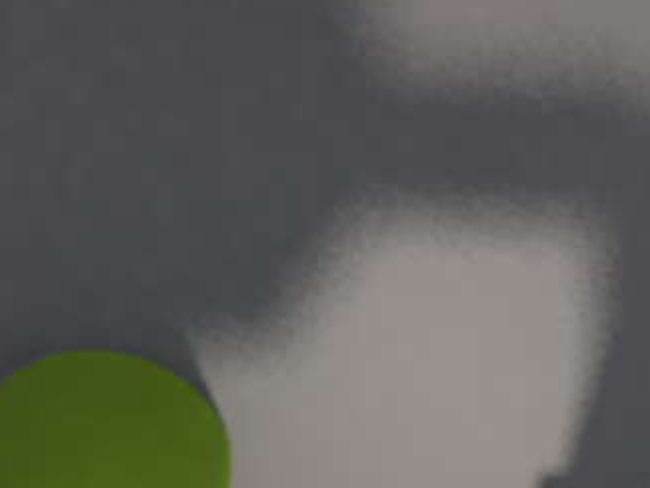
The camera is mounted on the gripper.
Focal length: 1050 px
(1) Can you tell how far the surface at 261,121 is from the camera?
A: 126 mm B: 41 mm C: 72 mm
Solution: A
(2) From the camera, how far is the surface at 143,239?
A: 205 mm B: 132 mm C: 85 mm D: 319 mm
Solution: B
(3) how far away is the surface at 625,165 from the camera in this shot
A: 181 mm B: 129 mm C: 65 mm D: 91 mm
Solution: B
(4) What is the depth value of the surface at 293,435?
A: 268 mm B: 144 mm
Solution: B
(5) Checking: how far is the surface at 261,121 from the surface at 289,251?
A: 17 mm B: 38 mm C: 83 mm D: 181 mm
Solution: A
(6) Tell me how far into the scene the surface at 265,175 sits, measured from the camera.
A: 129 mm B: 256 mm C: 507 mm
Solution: A
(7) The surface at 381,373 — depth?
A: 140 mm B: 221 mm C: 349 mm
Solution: A
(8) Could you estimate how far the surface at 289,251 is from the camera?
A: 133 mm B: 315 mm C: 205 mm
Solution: A
